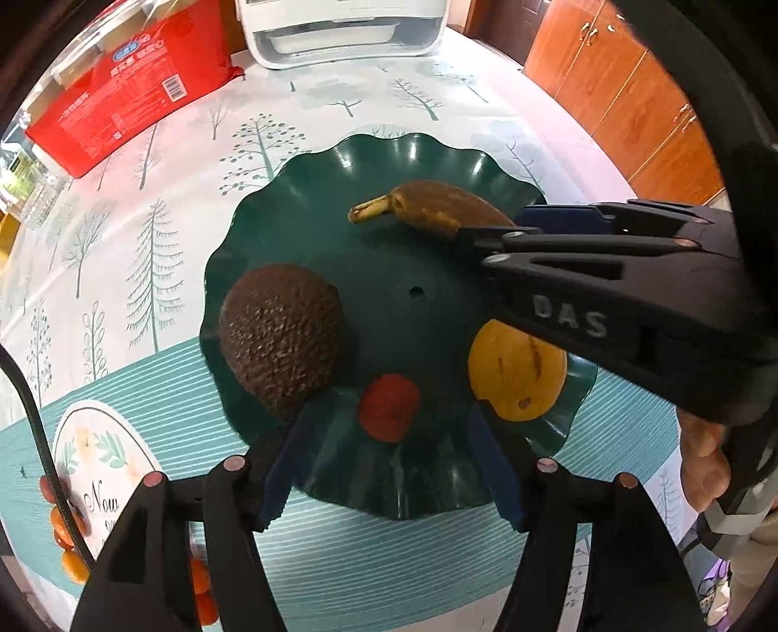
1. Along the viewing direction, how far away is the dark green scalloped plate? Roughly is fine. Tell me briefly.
Around 19 centimetres.
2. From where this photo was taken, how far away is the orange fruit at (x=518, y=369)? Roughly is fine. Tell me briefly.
Depth: 12 centimetres.
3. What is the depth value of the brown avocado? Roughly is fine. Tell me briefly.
Roughly 12 centimetres.
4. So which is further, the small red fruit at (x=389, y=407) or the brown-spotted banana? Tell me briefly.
The more distant is the brown-spotted banana.
